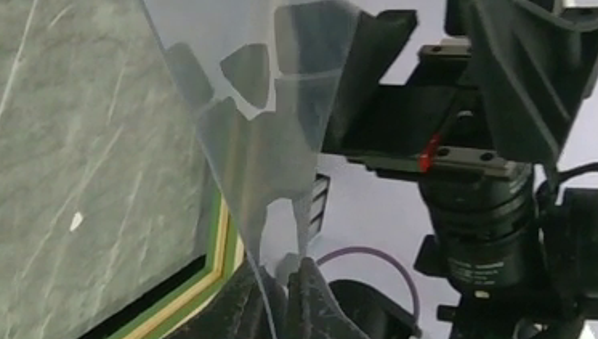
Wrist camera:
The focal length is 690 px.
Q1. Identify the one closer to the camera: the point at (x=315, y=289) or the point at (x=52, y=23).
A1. point at (x=315, y=289)

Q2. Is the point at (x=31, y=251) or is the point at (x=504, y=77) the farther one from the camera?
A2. point at (x=31, y=251)

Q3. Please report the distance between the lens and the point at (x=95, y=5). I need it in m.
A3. 0.317

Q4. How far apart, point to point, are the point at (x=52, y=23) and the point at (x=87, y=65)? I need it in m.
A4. 0.033

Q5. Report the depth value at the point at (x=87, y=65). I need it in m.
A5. 0.323

